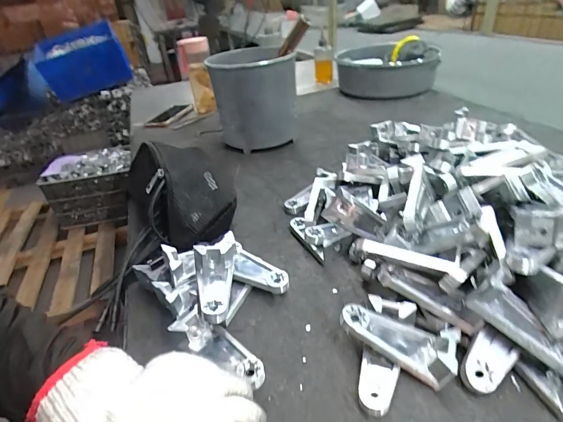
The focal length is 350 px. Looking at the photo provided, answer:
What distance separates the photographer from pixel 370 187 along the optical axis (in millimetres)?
504

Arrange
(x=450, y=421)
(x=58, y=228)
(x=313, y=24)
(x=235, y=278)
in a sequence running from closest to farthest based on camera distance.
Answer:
(x=450, y=421), (x=235, y=278), (x=58, y=228), (x=313, y=24)

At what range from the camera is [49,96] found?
2301mm

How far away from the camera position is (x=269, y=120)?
739 millimetres

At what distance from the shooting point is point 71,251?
5.361 ft

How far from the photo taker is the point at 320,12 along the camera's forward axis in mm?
2310

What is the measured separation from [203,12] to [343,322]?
6.400 ft

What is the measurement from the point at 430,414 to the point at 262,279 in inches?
7.87

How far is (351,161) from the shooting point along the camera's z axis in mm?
534

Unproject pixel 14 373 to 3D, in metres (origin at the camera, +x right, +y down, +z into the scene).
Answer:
(-0.176, 0.107, 0.232)

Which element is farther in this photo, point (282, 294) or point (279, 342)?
point (282, 294)

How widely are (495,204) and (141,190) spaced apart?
512 millimetres

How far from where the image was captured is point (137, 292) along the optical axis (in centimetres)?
42.6

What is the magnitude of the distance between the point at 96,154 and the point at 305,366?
1774 mm

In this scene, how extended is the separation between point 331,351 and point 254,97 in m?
0.50

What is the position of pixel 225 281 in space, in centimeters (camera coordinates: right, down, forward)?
(-6.4, 7.9, 39.6)

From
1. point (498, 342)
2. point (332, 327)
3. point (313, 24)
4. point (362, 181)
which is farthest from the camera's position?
point (313, 24)

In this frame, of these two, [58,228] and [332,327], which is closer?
[332,327]

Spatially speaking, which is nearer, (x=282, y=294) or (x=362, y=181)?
(x=282, y=294)

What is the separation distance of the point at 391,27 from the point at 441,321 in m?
2.43

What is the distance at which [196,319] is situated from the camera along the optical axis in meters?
0.35

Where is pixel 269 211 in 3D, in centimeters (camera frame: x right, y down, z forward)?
(-1.9, 0.0, 54.6)

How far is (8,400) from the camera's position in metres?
0.23
